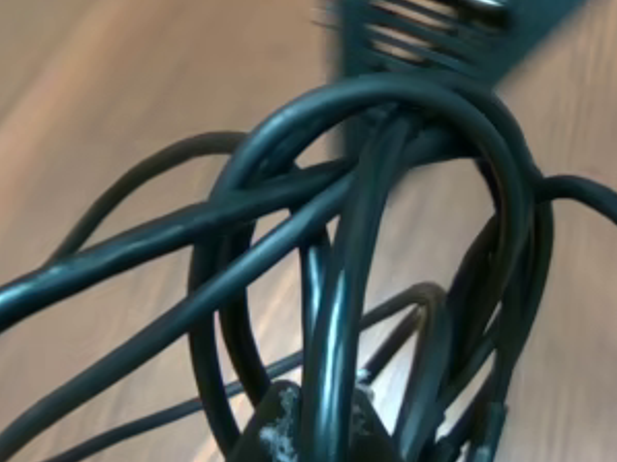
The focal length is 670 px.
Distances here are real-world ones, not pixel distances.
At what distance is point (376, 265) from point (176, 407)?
7.20 inches

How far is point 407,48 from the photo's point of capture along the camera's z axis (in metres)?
0.165

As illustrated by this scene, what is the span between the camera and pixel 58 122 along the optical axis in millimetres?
688

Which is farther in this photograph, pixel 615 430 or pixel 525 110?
pixel 525 110

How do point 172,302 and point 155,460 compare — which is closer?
point 155,460

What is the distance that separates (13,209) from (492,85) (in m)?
0.579

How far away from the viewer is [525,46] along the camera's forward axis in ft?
0.521

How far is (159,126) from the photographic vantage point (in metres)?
0.650

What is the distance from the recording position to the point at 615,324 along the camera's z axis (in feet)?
1.506

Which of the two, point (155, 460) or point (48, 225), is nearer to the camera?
point (155, 460)

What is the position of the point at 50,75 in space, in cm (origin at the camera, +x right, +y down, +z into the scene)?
(-28.0, -17.0, 72.5)

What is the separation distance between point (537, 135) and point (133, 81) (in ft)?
1.332

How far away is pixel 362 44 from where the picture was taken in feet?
0.546

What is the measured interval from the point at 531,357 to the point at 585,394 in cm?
4.1

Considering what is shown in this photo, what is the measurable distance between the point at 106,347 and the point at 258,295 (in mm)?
129

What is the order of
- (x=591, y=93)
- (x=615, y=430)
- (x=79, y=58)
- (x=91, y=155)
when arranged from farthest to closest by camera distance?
(x=79, y=58) → (x=91, y=155) → (x=591, y=93) → (x=615, y=430)

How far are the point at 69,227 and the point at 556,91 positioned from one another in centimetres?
44.8

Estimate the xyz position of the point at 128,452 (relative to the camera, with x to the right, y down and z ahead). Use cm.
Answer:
(-13.0, 16.0, 50.2)

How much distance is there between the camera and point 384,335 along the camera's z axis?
1.480 ft

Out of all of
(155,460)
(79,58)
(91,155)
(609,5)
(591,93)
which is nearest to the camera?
(155,460)

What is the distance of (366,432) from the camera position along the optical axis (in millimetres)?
78

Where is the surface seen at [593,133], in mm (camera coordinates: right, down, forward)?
(231, -80, 532)

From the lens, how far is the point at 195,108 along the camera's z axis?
651 millimetres
